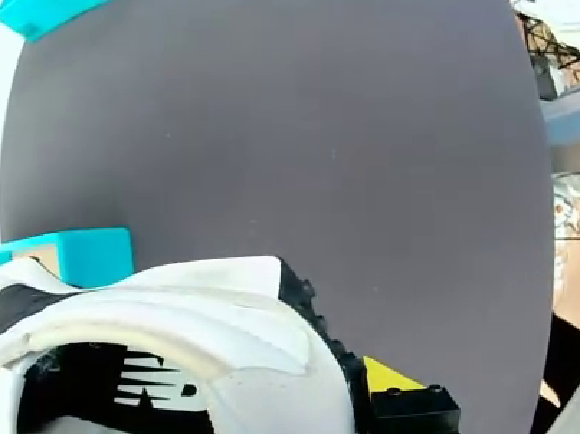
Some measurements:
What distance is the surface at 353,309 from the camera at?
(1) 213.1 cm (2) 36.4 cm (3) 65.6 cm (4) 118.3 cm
(2)
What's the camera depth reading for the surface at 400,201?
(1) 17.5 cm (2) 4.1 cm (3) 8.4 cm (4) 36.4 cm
(4)
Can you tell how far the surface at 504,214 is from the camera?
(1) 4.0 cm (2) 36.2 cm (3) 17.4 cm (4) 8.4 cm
(2)
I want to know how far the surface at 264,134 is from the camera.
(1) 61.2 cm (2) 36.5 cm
(2)
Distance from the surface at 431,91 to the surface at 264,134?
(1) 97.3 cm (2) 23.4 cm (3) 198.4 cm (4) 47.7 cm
(2)
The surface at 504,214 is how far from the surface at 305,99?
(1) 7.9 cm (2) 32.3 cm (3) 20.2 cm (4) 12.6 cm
(2)
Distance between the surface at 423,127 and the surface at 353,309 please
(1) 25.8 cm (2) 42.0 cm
(1)
